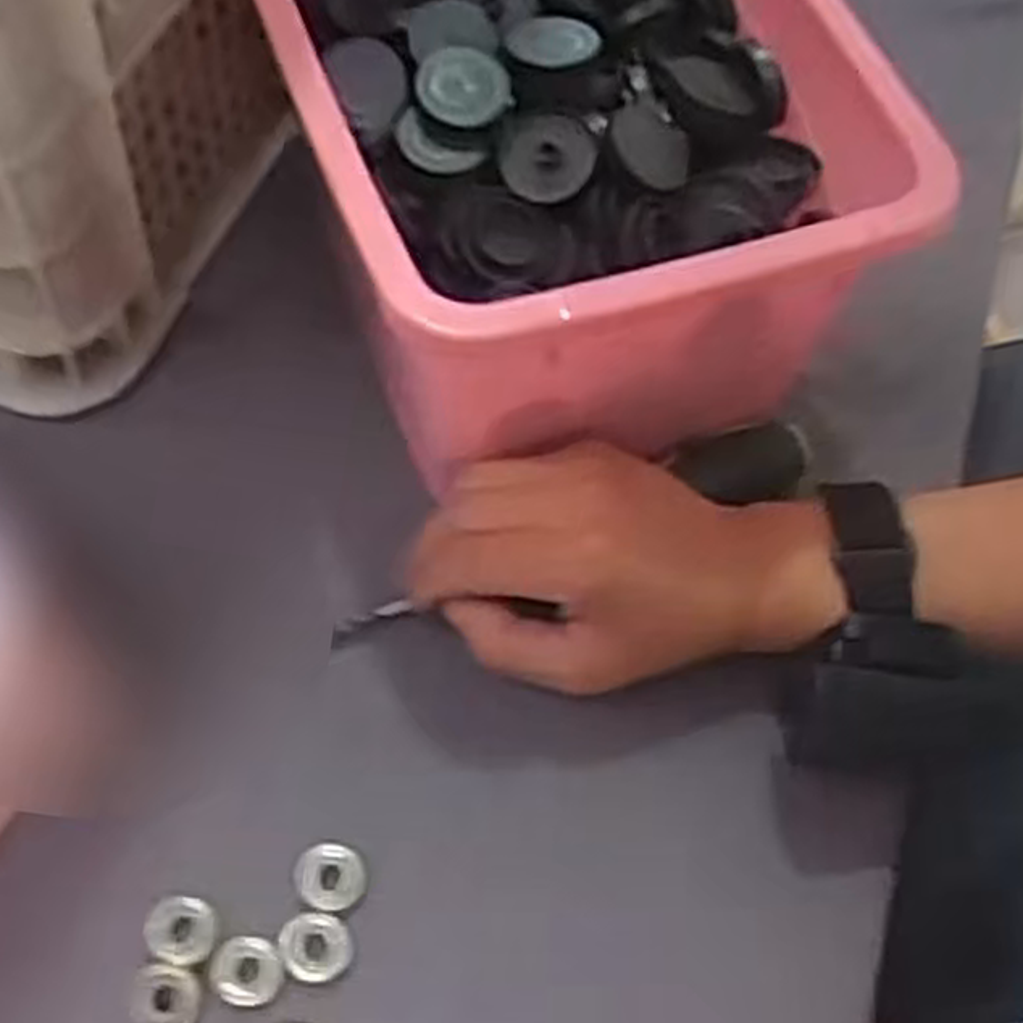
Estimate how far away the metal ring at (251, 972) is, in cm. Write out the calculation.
Opposite edges: (208, 971), (284, 971)
Real size ≈ 2.4 cm
Apparent size = 284 - 208 = 76 px
Focal length ≈ 1230 px
Distance from the camera = focal length * real size / apparent size = 1230 * 2.4 / 76 = 38.8 cm
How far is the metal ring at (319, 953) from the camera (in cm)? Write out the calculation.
Opposite edges: (278, 947), (353, 947)
Real size ≈ 2.4 cm
Apparent size = 353 - 278 = 75 px
Distance from the camera = focal length * real size / apparent size = 1230 * 2.4 / 75 = 39.4 cm
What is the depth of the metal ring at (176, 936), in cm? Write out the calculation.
Opposite edges: (142, 931), (219, 931)
Real size ≈ 2.5 cm
Apparent size = 219 - 142 = 77 px
Distance from the camera = focal length * real size / apparent size = 1230 * 2.5 / 77 = 39.9 cm
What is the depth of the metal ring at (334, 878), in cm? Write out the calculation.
Opposite edges: (292, 878), (367, 878)
Real size ≈ 2.4 cm
Apparent size = 367 - 292 = 75 px
Distance from the camera = focal length * real size / apparent size = 1230 * 2.4 / 75 = 39.4 cm
